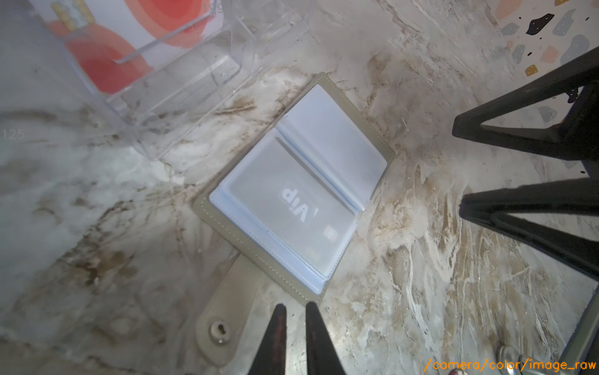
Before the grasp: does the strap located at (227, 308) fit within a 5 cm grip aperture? yep
